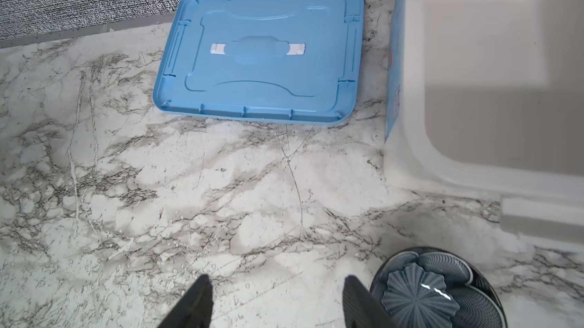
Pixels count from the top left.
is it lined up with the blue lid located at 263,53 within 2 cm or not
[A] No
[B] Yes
[A] No
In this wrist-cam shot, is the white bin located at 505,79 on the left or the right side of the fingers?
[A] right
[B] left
[A] right
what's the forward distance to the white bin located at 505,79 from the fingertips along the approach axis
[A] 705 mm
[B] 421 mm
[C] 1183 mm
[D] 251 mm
[D] 251 mm
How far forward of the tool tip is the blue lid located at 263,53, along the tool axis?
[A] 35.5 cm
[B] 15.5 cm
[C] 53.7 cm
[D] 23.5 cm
[A] 35.5 cm
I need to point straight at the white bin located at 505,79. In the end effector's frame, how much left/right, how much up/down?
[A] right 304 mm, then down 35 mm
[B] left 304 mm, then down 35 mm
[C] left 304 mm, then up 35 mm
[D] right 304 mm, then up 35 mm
[D] right 304 mm, then up 35 mm
